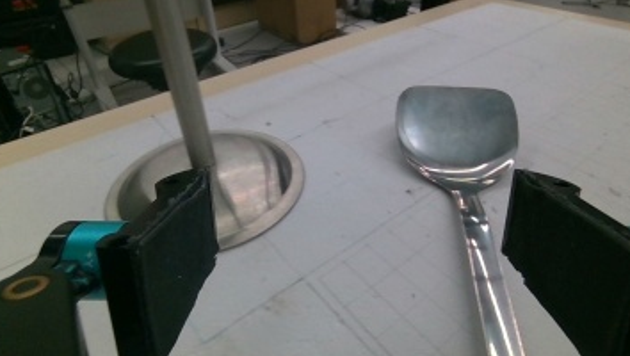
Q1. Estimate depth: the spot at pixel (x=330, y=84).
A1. Roughly 0.430 metres from the viewpoint.

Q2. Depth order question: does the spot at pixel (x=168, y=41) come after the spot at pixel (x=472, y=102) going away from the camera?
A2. nope

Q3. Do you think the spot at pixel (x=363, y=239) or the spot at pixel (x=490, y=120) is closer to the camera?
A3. The spot at pixel (x=363, y=239), I think.

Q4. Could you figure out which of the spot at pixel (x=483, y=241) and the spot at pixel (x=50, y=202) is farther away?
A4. The spot at pixel (x=50, y=202) is farther.

